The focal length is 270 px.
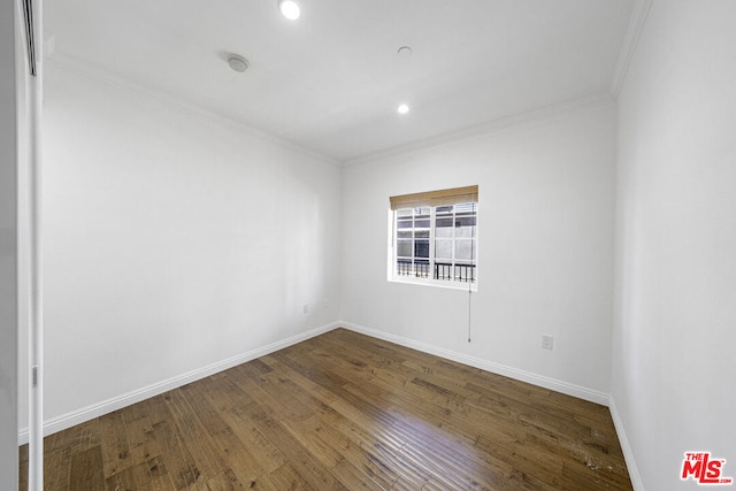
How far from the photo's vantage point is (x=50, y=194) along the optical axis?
1.81 metres

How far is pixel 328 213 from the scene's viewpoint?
12.9ft

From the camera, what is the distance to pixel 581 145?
2.29m

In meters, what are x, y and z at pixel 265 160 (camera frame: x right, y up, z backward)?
(-1.19, 0.99, -3.09)

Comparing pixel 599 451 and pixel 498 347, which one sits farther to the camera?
pixel 498 347

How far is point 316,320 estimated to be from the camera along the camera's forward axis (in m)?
3.79

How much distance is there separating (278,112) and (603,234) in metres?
3.08

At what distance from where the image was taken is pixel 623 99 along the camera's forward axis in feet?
6.32

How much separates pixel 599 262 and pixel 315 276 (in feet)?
10.2

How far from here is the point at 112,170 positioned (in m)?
2.07

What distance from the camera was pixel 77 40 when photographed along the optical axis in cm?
170

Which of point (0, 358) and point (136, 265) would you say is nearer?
point (0, 358)

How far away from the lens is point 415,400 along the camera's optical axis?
7.41 feet

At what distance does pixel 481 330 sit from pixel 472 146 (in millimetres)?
1972

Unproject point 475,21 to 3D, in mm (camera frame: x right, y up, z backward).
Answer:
(612, 1277, -1521)

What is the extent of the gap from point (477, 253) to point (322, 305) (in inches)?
88.2

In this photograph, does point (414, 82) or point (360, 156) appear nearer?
point (414, 82)

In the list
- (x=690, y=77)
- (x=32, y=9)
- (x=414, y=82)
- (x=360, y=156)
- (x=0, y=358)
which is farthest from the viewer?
(x=360, y=156)

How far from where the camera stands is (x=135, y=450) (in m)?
1.72

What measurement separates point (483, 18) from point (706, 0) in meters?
0.91

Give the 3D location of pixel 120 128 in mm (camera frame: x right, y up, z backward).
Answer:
(-1952, 924, -2104)

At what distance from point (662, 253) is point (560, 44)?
1.39 meters

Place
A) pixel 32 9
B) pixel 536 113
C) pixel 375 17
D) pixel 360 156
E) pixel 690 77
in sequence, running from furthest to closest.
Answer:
pixel 360 156 > pixel 536 113 > pixel 375 17 > pixel 690 77 > pixel 32 9
